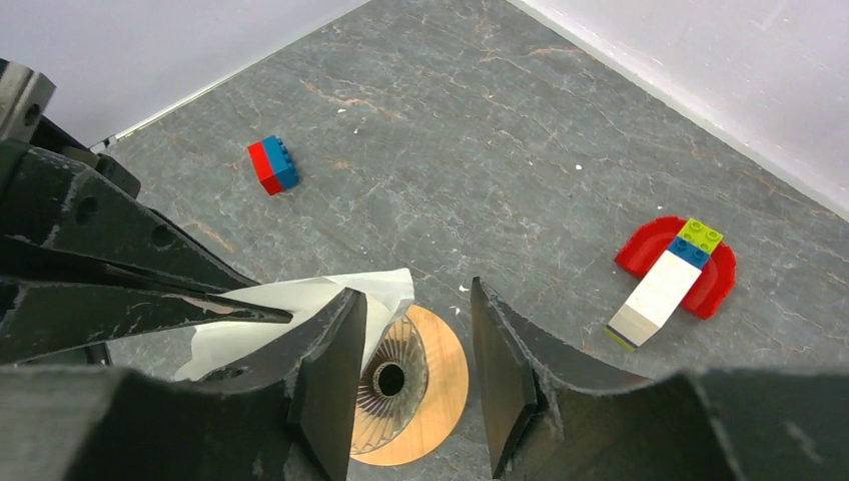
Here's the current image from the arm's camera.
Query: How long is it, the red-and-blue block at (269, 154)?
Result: 2.7 inches
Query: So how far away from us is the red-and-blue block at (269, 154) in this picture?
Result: 21.0 inches
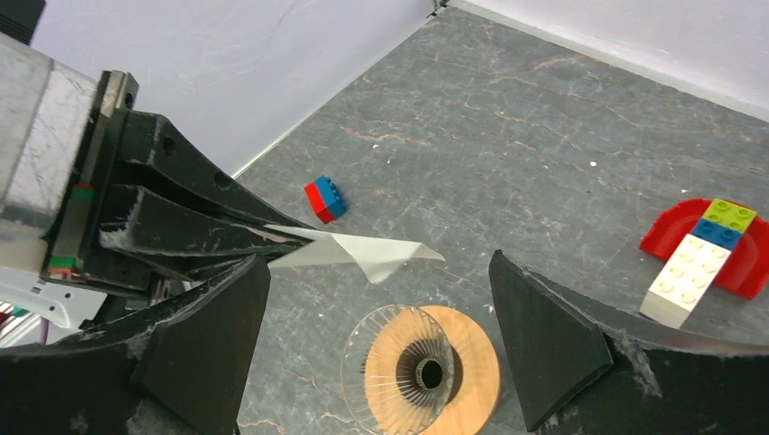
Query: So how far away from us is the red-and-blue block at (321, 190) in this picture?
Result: 23.6 inches
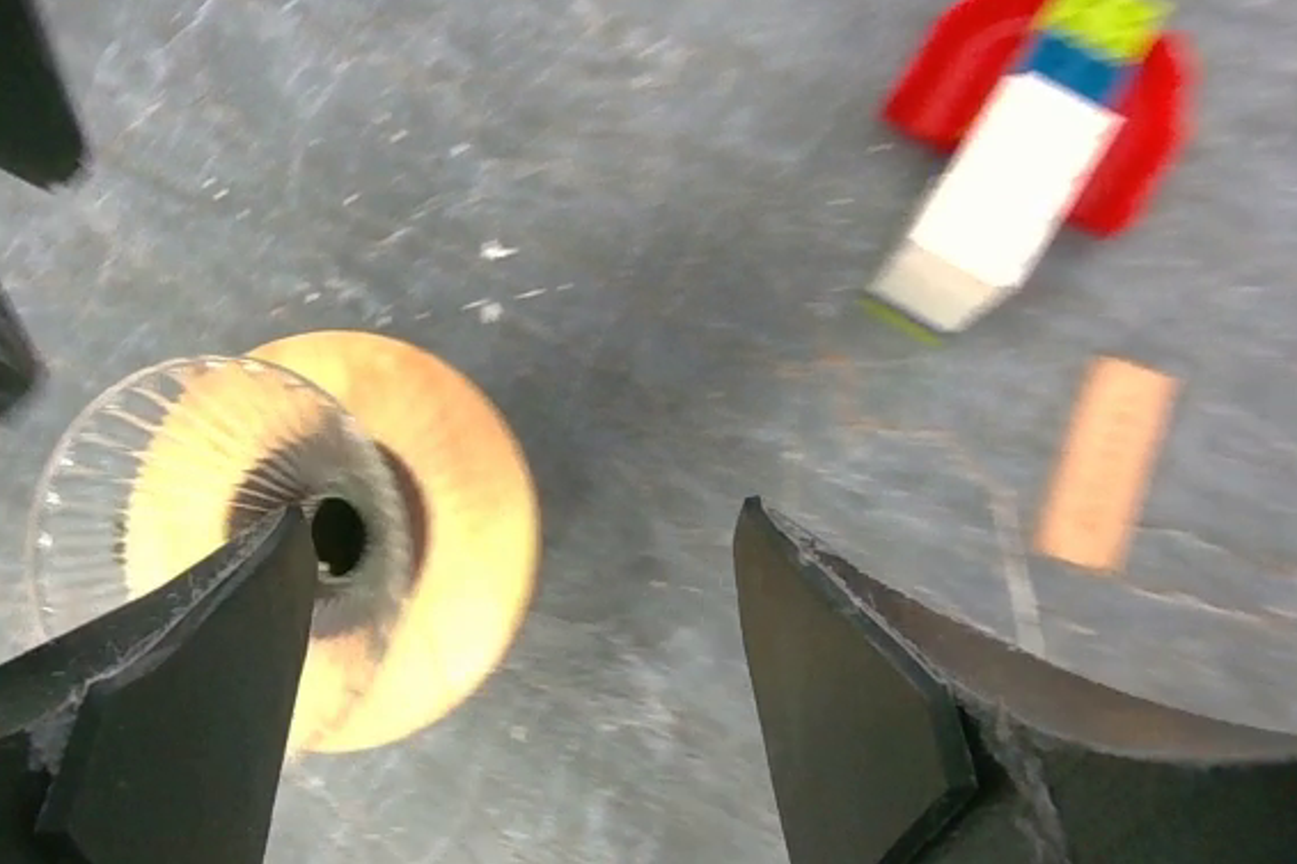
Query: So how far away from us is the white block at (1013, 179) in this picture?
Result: 11.8 inches
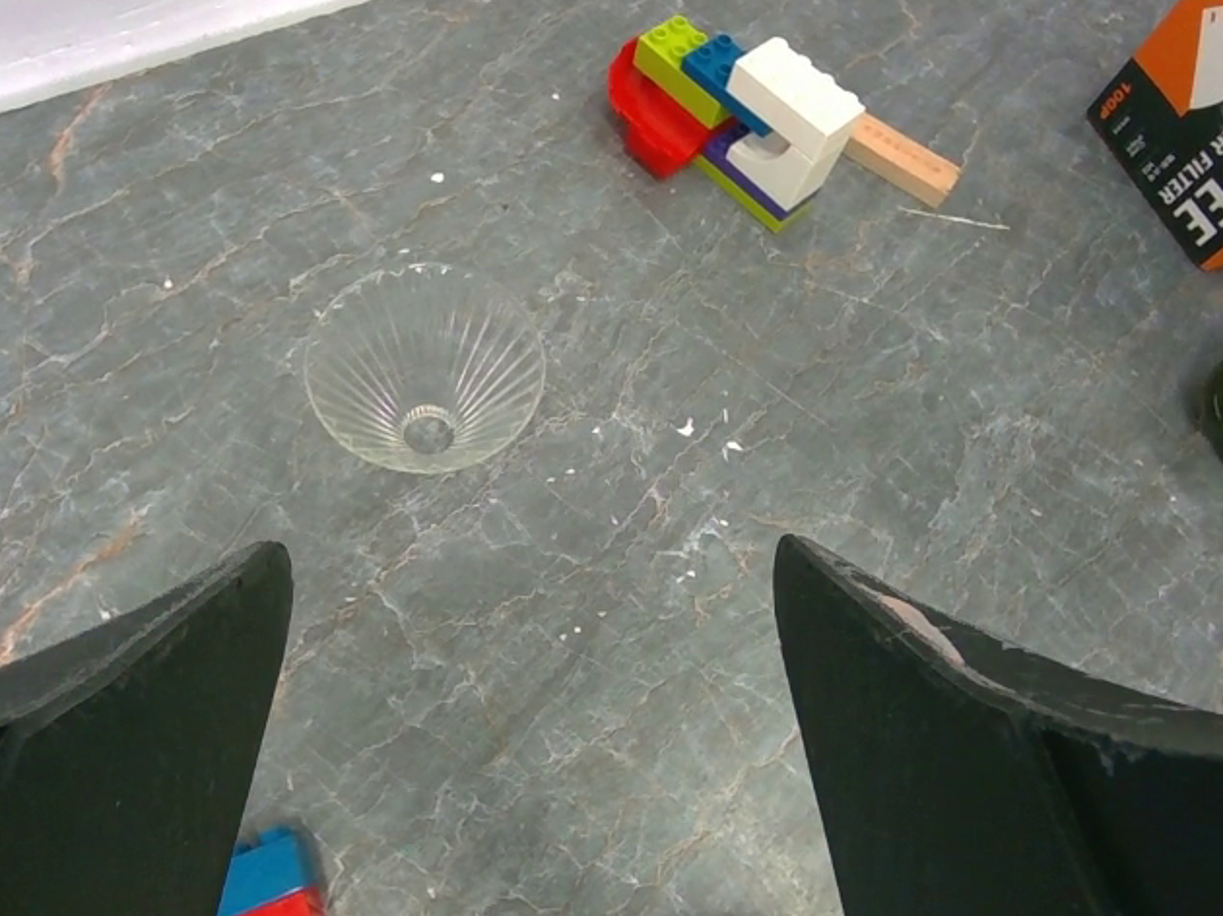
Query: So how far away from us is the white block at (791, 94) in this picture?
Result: 16.7 inches
